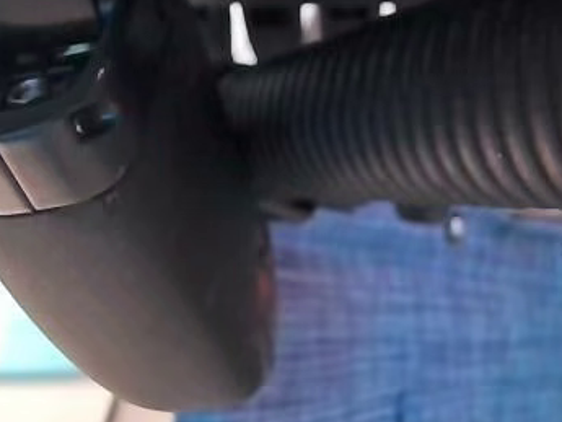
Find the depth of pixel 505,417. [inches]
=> 10.9
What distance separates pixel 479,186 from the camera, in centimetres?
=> 7.1
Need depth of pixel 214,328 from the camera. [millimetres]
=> 84
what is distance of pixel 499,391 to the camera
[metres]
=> 0.279
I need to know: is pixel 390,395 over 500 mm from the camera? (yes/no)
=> no
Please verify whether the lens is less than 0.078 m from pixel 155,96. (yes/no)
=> yes
